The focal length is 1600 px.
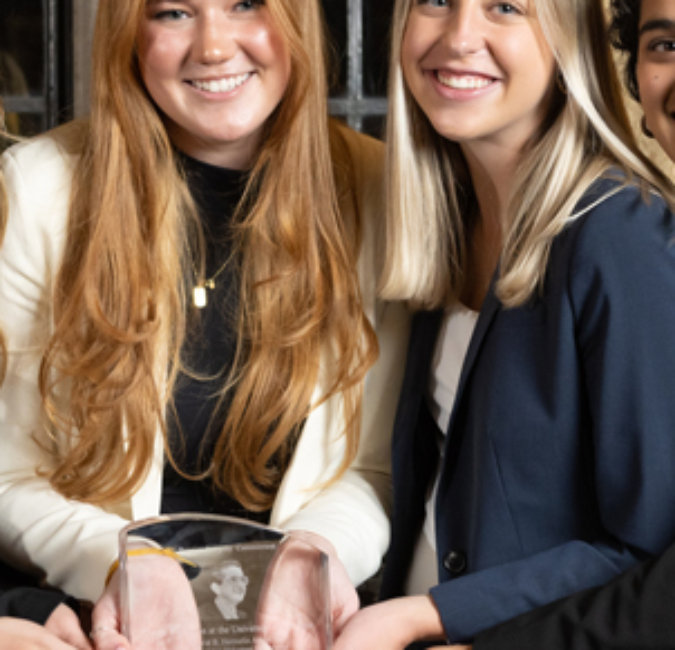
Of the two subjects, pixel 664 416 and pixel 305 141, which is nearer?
pixel 664 416

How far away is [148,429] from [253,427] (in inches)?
5.2

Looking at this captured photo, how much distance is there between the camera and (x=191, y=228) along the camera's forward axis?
204cm

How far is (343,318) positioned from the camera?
78.6 inches

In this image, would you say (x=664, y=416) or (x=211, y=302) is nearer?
(x=664, y=416)

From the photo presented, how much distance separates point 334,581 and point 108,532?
28 centimetres

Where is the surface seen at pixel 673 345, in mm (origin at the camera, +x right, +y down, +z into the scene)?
(345, 22, 1704)

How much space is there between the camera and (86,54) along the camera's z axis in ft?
9.91

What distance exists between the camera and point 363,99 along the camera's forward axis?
10.4 ft

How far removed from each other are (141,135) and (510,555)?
69 cm

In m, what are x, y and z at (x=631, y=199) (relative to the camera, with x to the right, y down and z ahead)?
(0.31, -0.13, 1.76)

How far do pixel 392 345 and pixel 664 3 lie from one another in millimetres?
527

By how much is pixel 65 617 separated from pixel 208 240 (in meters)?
0.55

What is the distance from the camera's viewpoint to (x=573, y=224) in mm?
1748

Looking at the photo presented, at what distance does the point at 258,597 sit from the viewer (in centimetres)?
173

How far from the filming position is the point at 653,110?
1.87 metres

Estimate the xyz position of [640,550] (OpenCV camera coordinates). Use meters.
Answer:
(0.32, 0.24, 1.73)

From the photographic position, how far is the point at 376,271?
2061 mm

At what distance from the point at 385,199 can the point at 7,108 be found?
1268 mm

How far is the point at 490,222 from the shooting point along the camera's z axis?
1944 millimetres
